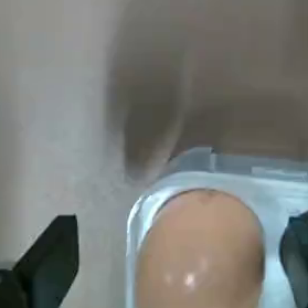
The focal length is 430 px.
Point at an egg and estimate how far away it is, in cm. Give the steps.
Pixel: (195, 273)
Edge pixels: (137, 269), (264, 269)
Size in the image = 264 - 137 = 127 px
Physical size ≈ 3.9 cm
Distance from the camera = focal length * physical size / size in the image = 430 * 3.9 / 127 = 13.2 cm
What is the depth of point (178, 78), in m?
0.173
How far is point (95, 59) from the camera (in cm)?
17.6
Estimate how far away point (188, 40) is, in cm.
17.0
